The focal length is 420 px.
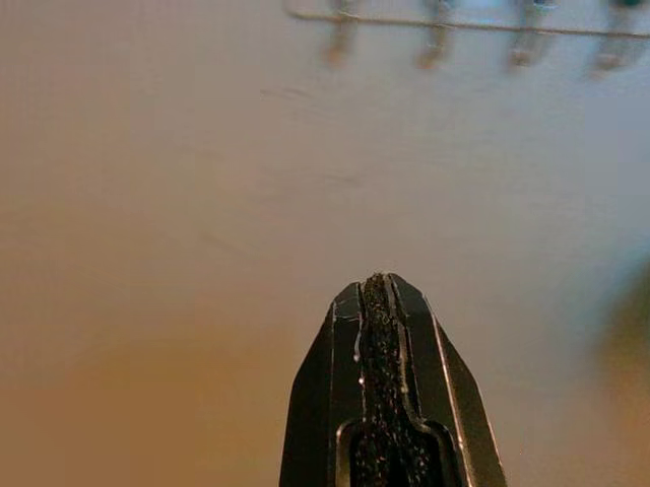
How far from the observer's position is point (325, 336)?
85mm

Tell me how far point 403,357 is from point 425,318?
12 mm

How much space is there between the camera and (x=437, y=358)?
75mm

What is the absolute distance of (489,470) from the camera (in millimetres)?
61

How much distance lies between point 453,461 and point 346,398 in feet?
0.06

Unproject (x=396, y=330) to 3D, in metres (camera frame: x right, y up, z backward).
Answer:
(0.014, -0.017, -0.082)

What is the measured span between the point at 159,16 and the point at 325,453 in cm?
19.2

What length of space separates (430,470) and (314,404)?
2.0 cm

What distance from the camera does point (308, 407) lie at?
6.9cm

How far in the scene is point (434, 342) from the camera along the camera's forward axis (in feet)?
0.26

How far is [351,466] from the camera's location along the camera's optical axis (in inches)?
2.40

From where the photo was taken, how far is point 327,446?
2.40 inches

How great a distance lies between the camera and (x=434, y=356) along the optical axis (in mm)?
75

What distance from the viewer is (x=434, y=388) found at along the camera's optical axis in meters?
0.07

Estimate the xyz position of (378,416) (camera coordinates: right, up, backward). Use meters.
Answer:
(0.008, -0.028, -0.067)

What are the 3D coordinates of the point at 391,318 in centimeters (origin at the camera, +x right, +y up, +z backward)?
(1.3, -1.6, -8.5)
